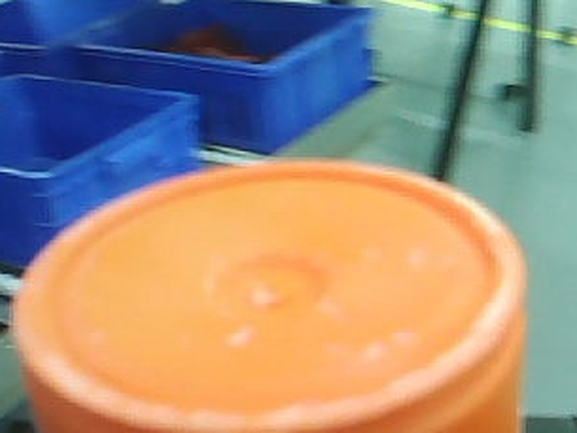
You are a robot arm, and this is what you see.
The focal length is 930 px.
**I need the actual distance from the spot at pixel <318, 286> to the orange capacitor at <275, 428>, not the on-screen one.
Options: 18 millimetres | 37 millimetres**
18 millimetres

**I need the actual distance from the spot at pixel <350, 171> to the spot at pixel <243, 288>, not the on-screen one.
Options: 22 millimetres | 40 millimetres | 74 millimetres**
22 millimetres

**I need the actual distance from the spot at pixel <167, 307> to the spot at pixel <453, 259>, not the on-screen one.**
27 millimetres

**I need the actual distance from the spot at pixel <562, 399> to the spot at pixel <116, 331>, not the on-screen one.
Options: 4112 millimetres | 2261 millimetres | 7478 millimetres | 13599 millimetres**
2261 millimetres

